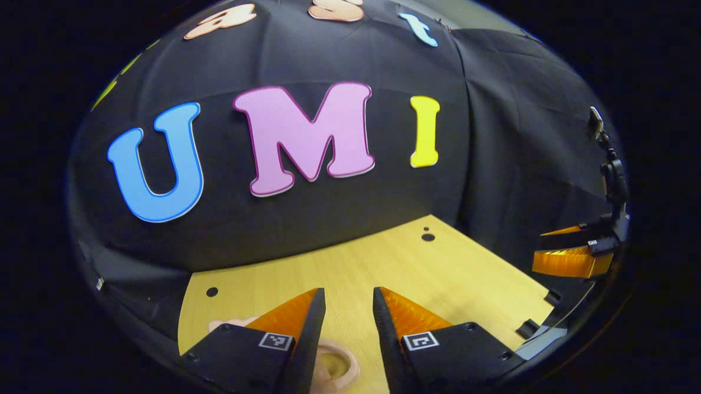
Q: Give an estimate of the distance between the wooden table at (x=443, y=272) and the point at (x=306, y=84).
A: 73.3 centimeters
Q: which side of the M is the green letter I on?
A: The letter I is yellow, not green, and it's to the right of the M.
Q: Does the point at (x=444, y=313) lie farther from the camera than the wooden table at (x=443, y=272)? True or false?
A: false
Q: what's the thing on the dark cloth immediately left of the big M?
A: a blue letter U
Q: What is the depth value of the point at (x=194, y=235)?
A: 43.3 centimeters
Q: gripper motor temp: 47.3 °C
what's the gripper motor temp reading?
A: 47.3 °C
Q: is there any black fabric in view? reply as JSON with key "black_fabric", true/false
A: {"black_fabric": true}
